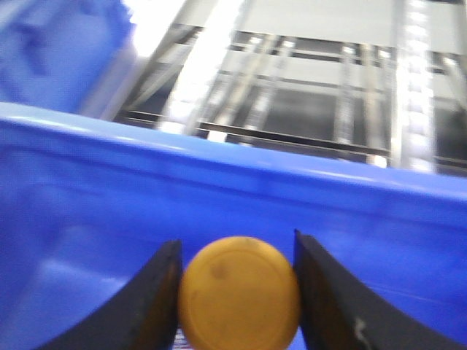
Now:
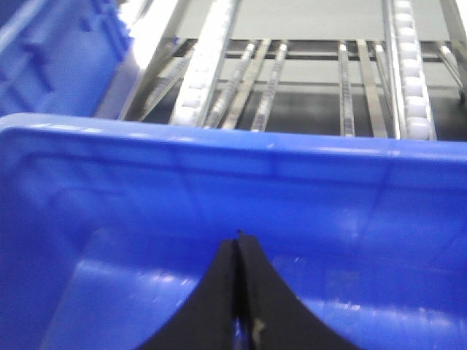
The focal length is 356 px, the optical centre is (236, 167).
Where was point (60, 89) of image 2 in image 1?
[54, 72]
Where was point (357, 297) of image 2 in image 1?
hidden
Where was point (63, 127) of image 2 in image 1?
[44, 122]
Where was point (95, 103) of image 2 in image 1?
[88, 89]
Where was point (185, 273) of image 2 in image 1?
hidden
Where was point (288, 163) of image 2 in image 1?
[280, 183]
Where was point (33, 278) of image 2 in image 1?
out of view
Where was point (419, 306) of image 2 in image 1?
hidden
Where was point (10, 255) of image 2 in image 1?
out of view
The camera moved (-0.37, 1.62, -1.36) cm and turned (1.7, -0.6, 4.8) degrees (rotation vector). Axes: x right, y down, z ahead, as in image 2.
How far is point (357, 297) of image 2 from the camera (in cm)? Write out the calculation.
Same point in image 1: hidden, so can't triangulate
Depth ≈ 30.4 cm
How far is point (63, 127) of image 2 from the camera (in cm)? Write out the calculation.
Same point in image 1: (44, 122)
Lens distortion: small
With the camera's turn undone = (44, 122) rotated by (-1.7, 0.6, -4.8) degrees = (47, 149)
Disparity in y = 149 − 127 = 22 px
Pixels from centre = 149 − 167 = -18 px
Depth = (focal length × move down − pixels from centre × move ahead) / disparity = (356 × 1.62 − (-18) × (-1.36)) / 22 = (576.72 − 24.48) / 22 = 552.24 / 22 = 25.1 cm
